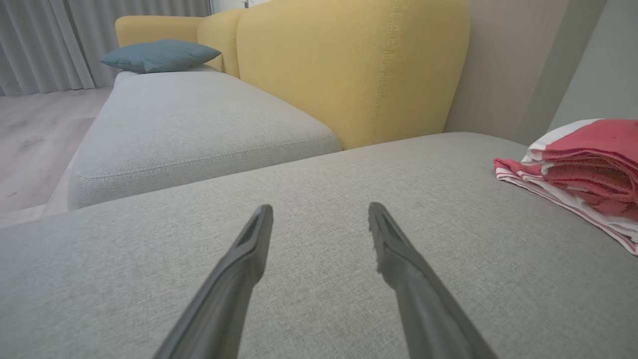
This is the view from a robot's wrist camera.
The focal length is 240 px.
Q: Ranking the blue pillow at x=159, y=54 and the yellow backrest at x=349, y=65 by distance from the camera, which comes out farther? Answer in a sentence.
A: My answer is the blue pillow.
Q: Between the yellow backrest at x=349, y=65 and the blue pillow at x=159, y=54, how far is it (cm)? Tell me briefly.
A: 119.7 cm
Q: Estimate depth: the spot at pixel x=492, y=172. Give it in cm. Tell me briefly.
A: About 34.2 cm.
